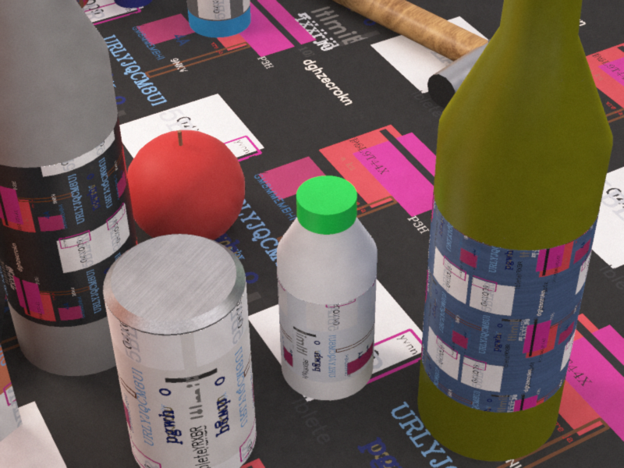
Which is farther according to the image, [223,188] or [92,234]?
[223,188]

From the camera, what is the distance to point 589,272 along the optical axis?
716mm

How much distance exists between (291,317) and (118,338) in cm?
10.6

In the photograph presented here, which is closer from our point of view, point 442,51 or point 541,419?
point 541,419

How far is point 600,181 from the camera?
505 millimetres

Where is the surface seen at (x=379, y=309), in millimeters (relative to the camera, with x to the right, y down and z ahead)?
(40, 45, 695)

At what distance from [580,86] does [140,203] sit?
309 mm

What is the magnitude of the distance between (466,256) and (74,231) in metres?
0.199

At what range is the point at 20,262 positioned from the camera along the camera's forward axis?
0.604m

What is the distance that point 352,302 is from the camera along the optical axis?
1.958ft

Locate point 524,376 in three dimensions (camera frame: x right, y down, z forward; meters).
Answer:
(0.103, 0.069, 0.568)

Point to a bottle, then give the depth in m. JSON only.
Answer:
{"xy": [327, 292], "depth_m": 0.588}

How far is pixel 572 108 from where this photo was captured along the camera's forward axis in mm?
480

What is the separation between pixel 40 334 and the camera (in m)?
0.639

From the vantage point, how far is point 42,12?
526 mm

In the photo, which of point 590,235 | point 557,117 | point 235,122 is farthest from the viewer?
point 235,122

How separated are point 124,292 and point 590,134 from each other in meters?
0.218

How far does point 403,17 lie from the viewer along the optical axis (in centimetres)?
89.6
